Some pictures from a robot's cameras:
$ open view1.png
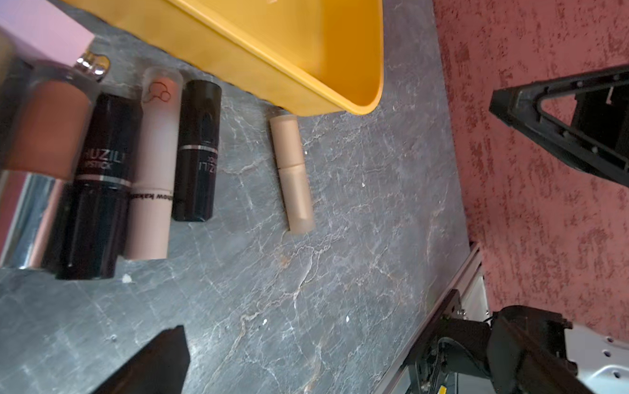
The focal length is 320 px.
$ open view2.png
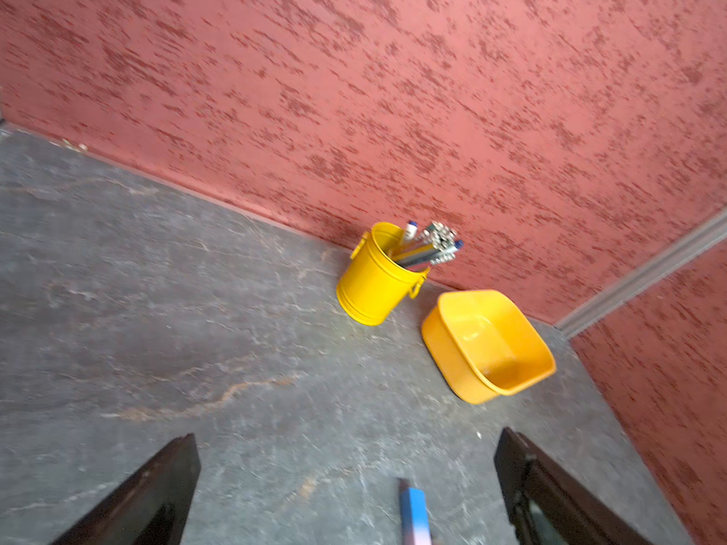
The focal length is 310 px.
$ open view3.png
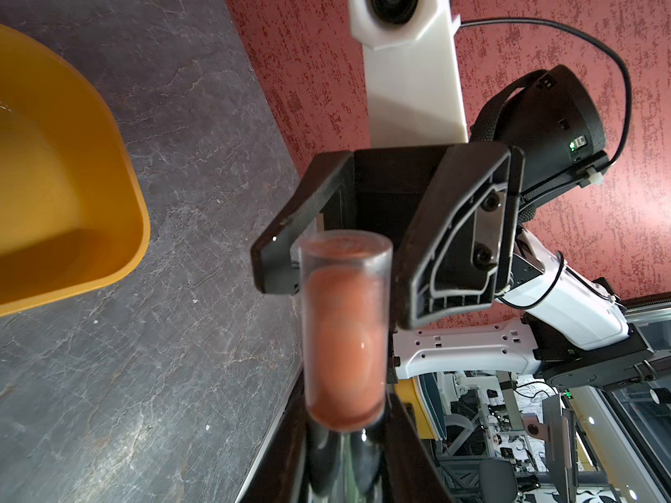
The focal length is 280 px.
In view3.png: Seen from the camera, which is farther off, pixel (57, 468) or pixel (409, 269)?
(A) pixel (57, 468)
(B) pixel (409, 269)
A
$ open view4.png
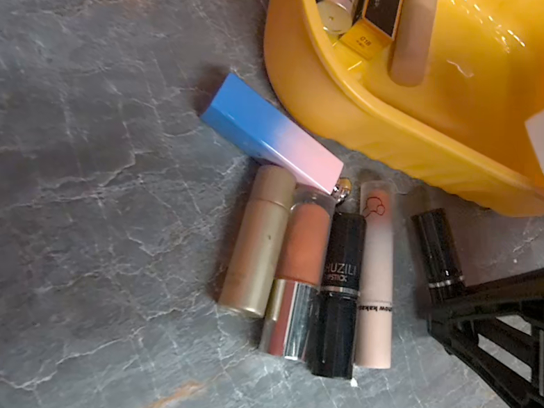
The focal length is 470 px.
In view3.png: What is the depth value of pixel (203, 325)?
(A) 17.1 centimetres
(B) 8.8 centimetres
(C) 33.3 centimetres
C
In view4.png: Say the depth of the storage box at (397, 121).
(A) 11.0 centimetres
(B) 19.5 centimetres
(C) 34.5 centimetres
B
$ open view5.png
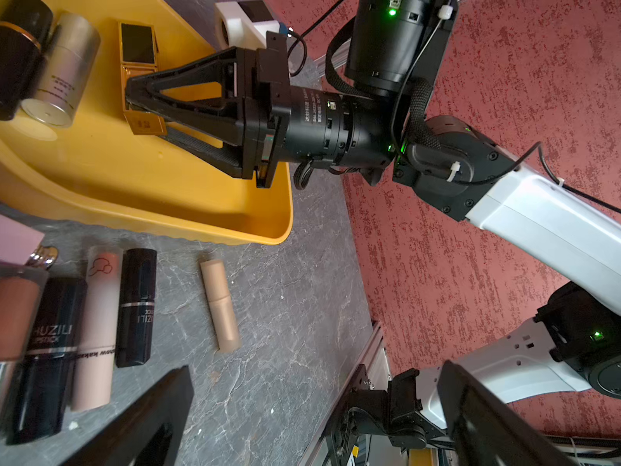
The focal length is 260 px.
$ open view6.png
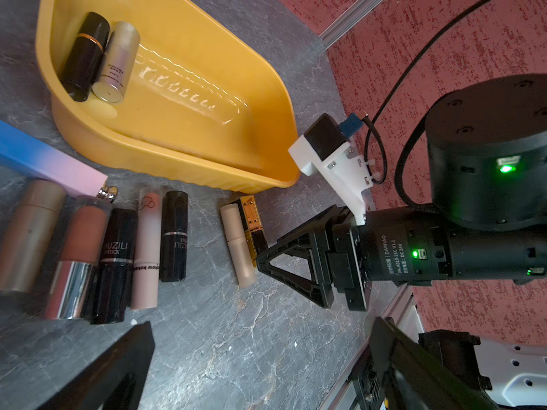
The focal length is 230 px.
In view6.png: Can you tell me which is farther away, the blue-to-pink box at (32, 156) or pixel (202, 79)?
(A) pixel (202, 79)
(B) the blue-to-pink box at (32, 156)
A
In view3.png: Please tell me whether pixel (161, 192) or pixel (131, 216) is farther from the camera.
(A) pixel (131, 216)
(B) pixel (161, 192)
B
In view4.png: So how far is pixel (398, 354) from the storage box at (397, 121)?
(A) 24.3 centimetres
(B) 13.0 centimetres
B
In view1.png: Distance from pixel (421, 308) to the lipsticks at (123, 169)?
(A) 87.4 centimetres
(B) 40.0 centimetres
B
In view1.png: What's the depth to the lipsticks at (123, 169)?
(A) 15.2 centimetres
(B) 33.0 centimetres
A
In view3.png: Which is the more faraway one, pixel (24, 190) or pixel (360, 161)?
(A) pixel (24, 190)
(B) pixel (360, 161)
A
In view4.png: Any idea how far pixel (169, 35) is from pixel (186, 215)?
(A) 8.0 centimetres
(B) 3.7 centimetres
A
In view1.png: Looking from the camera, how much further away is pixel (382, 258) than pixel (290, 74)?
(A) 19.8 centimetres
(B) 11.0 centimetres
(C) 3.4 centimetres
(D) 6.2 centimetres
A
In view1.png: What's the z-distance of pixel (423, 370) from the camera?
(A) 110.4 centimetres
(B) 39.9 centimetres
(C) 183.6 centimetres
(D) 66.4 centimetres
B
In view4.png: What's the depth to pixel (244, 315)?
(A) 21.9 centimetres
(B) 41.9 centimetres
A
